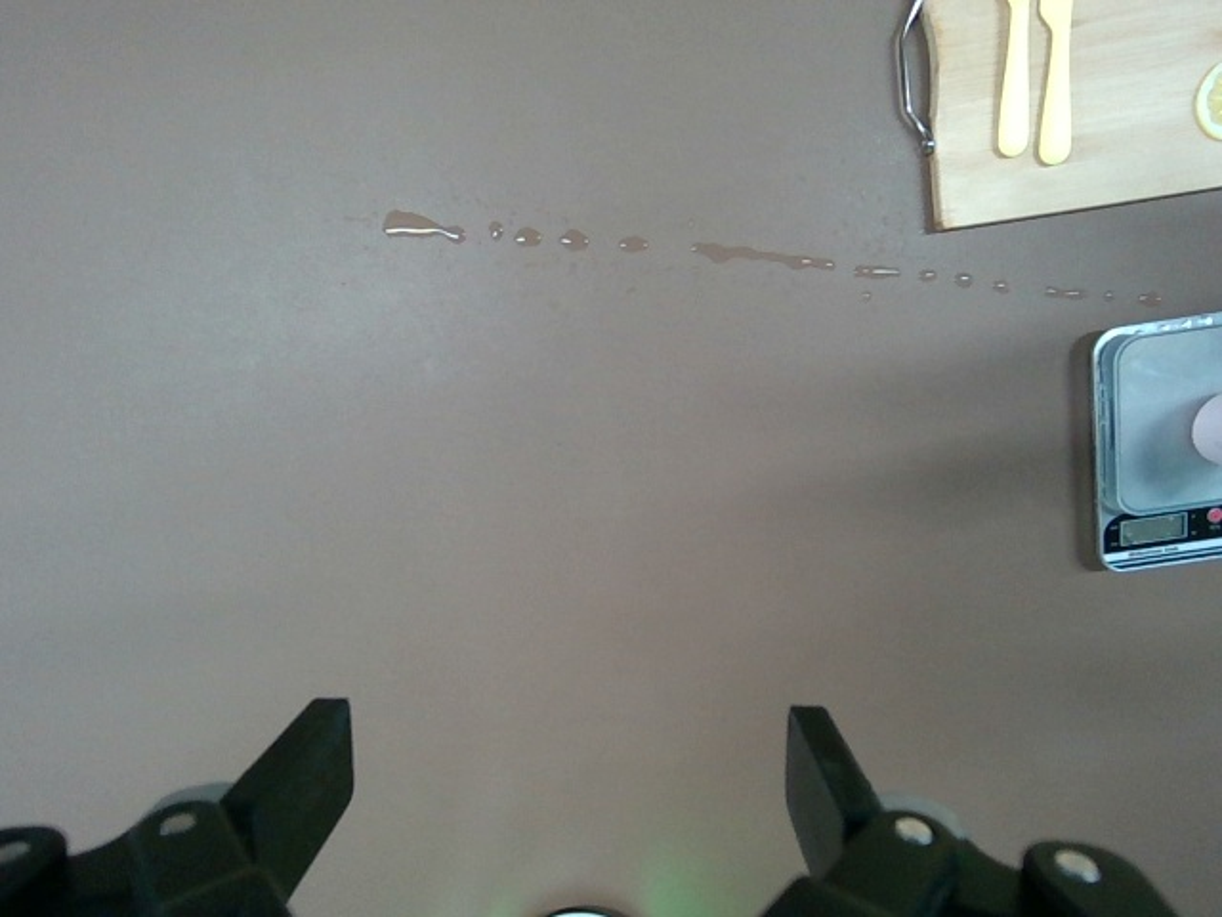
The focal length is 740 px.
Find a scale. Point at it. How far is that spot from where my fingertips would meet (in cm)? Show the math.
Where the fingertips would meet: pixel (570, 746), depth ≈ 16.4 cm
Scale: pixel (1156, 371), depth ≈ 56.5 cm
Forward = object depth - fingertip depth = 56.5 - 16.4 = 40.1 cm
Right of the fingertips ≈ 42.6 cm
Down from the fingertips ≈ -13.6 cm
Total distance = √(forward² + right² + down²) = √(40.1² + 42.6² + (-13.6)²) = 60.1 cm
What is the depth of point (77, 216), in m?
0.58
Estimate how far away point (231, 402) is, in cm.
60.7
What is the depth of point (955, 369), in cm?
60.4
